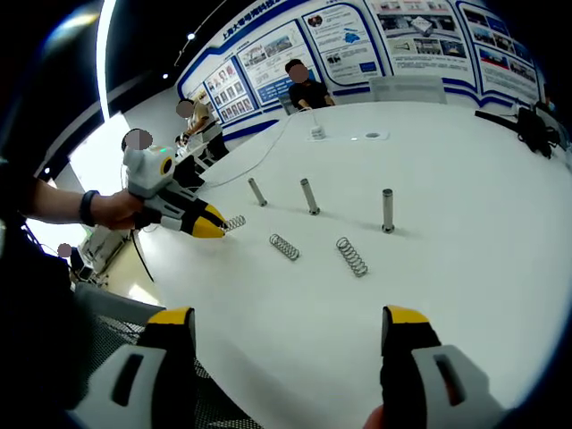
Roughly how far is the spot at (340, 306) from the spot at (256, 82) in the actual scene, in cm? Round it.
307 centimetres
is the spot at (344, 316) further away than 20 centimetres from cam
no
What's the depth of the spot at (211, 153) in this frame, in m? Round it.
2.29 metres
